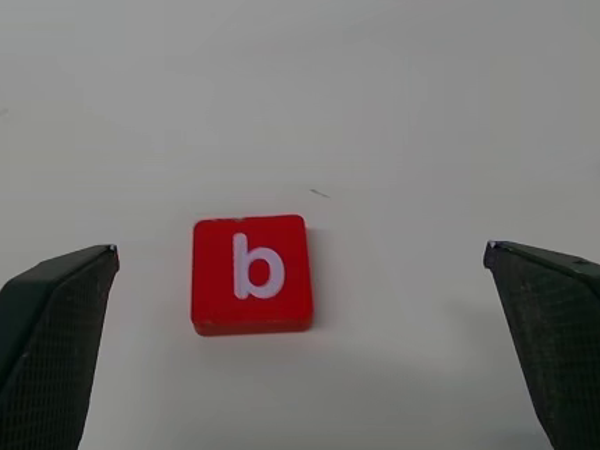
What's the red block seen at column 251, row 284's width? 3.1 cm
What distance is the red block seen at column 251, row 284 from the camera at? 14.4 cm
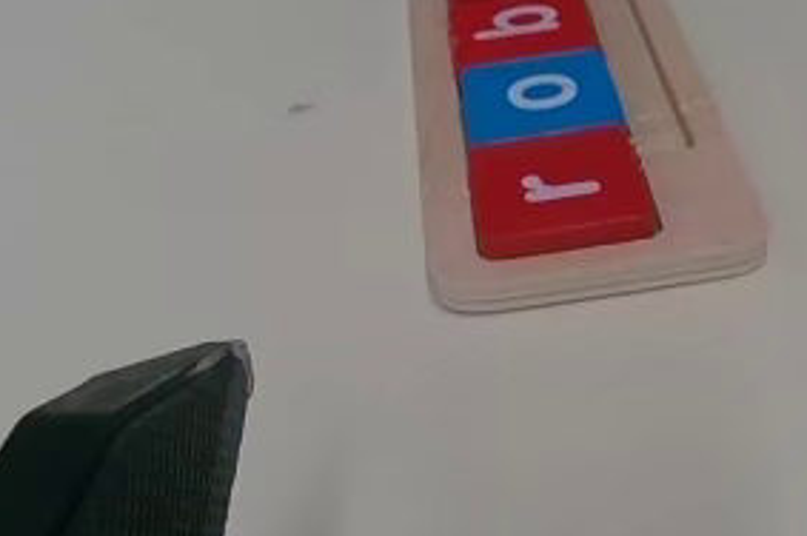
What distance is the blue block seen at column 560, row 95 from the camera at? 23.9 cm
